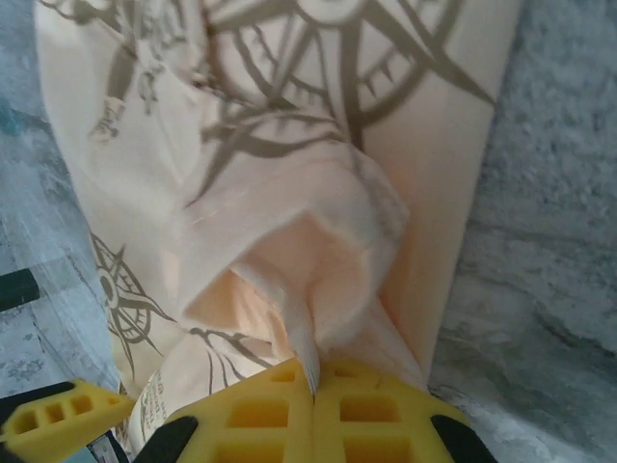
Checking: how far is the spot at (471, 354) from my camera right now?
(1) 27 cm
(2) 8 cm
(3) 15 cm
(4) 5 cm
2
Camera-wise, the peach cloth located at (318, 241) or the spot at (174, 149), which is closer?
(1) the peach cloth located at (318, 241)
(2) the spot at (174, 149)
1
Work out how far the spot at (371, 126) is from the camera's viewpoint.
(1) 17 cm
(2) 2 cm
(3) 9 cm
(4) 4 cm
3
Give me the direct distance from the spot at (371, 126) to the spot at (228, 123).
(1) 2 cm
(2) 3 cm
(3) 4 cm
3
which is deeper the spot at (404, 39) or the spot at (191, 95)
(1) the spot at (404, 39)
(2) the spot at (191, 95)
2
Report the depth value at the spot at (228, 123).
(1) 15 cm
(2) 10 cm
2
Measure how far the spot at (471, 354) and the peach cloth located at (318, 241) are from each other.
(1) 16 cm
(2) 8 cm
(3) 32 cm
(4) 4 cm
4
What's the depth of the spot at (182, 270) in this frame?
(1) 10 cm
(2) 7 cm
1
